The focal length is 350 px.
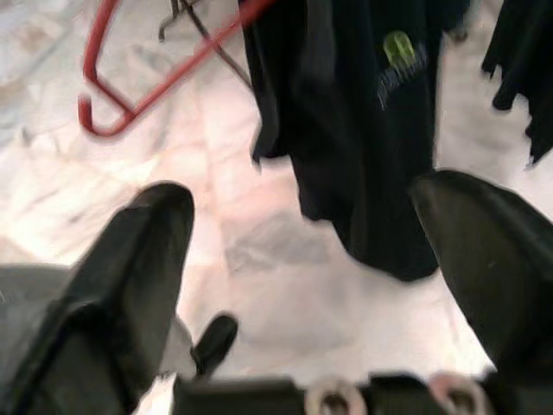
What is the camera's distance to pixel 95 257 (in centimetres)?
6.3

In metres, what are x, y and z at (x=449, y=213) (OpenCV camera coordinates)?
(0.042, 0.003, 0.084)

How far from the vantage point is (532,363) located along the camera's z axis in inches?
2.47

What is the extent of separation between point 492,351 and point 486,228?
0.086 ft

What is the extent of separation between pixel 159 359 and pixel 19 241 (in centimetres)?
120.0

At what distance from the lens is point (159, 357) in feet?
0.251

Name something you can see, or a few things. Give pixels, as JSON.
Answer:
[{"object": "held shirt", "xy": [363, 130]}]

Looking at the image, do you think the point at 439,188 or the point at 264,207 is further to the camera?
the point at 264,207

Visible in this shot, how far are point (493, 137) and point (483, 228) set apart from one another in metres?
0.915

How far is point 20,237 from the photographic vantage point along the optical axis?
1.033m

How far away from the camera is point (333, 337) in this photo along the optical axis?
723 millimetres

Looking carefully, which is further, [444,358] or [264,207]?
[264,207]

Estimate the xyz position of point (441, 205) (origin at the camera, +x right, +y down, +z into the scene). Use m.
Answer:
(0.042, 0.001, 0.088)

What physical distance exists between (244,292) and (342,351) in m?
0.250

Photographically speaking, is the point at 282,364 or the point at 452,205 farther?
the point at 282,364

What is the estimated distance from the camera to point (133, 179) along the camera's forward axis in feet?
3.385

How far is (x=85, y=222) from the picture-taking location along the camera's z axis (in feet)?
3.268

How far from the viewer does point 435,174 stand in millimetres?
94
